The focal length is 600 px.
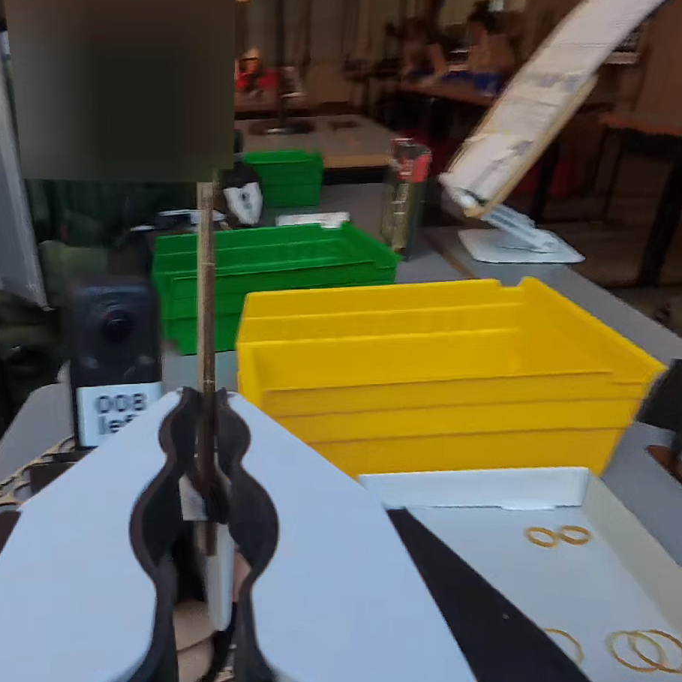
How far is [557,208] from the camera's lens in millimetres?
4855

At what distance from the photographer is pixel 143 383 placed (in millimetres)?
277

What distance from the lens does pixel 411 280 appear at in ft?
3.413

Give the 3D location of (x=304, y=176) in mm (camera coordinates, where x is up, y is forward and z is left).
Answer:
(372, 1539, 120)

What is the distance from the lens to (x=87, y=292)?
25.8 centimetres

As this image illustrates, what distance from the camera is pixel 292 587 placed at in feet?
0.255

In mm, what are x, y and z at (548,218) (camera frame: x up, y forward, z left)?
(736, 4634, -1262)

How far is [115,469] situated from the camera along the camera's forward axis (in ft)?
0.315

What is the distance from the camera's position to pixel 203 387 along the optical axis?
14.2 cm

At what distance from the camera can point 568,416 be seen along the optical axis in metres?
0.487

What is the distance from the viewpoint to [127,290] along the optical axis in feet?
0.875
